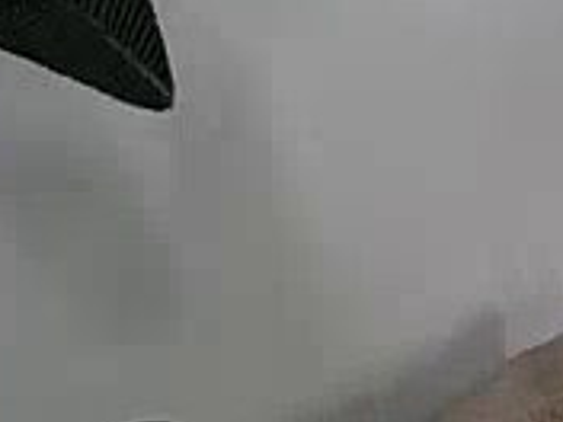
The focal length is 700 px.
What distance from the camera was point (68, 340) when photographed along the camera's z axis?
22.2cm

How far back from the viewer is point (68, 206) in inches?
8.79

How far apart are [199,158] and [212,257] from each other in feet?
0.104

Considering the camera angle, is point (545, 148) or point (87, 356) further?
point (545, 148)

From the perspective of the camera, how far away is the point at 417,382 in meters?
0.251

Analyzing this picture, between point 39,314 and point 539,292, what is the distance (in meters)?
0.177

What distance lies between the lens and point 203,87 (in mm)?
233

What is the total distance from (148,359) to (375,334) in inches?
3.01

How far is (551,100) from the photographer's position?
26.5cm

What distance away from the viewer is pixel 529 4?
262 mm

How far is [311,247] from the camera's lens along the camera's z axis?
0.241 meters

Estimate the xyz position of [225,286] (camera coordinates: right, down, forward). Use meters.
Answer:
(-0.017, 0.025, 0.234)

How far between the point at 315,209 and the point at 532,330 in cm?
10.3

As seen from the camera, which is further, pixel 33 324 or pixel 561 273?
pixel 561 273

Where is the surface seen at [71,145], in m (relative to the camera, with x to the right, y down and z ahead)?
(-0.059, -0.019, 0.224)

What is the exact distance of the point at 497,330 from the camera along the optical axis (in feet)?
0.852

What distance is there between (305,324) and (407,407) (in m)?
0.052

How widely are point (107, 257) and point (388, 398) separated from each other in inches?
4.22

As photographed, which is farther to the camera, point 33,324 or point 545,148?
point 545,148

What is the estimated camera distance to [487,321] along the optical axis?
0.259 metres

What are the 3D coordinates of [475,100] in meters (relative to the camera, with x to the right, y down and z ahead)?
(0.073, -0.042, 0.257)
